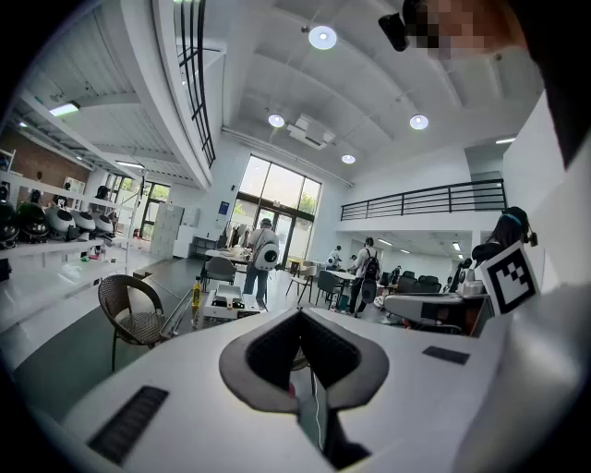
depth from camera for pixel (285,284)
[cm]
403.6 cm
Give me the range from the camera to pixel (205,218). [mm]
4344 mm
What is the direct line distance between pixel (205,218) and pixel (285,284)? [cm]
353.6 cm
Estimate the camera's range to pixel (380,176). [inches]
189.2 in
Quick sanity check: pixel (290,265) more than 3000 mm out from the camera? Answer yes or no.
Yes
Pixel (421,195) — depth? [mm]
3339 mm
